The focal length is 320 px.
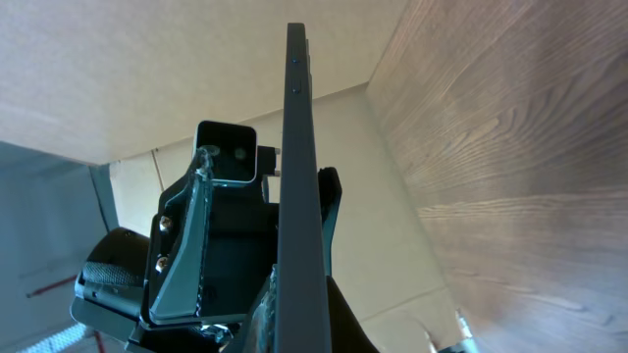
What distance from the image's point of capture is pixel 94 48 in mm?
418

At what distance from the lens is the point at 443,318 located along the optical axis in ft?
2.83

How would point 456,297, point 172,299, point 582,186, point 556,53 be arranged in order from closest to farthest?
point 172,299, point 556,53, point 582,186, point 456,297

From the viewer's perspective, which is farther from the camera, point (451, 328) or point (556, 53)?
point (451, 328)

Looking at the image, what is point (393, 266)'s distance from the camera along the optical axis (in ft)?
2.91

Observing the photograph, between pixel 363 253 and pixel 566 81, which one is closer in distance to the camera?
pixel 566 81

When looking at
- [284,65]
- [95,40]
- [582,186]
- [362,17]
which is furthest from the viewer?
[284,65]

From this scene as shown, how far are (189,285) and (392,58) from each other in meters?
0.68

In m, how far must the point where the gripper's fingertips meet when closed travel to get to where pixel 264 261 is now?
0.10

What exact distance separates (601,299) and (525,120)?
0.24m

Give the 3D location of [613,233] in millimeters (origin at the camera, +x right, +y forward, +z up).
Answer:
(333, 348, -65)

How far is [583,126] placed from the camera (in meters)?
0.34

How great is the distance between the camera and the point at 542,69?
0.36 metres

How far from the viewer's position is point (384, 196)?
0.92 meters

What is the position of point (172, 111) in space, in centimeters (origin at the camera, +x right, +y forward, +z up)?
(-29.2, 66.8, 13.5)

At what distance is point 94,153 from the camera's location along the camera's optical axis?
742mm

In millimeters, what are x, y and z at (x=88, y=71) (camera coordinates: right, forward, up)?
(-322, 457, 151)

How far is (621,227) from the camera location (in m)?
0.34

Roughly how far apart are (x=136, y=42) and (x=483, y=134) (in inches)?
20.87

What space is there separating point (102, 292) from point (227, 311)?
0.12 m

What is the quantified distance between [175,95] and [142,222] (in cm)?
41.4

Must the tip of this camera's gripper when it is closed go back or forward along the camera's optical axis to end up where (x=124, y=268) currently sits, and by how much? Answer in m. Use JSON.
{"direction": "forward", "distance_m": 0.131}

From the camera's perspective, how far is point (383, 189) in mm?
918

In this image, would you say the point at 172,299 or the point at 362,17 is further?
the point at 362,17

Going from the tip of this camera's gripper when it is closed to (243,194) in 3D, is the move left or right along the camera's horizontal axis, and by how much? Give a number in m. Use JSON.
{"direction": "left", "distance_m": 0.042}

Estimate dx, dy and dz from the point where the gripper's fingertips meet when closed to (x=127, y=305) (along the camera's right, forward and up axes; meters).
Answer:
(-0.133, 0.134, -0.060)

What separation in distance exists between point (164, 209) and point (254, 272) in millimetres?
60
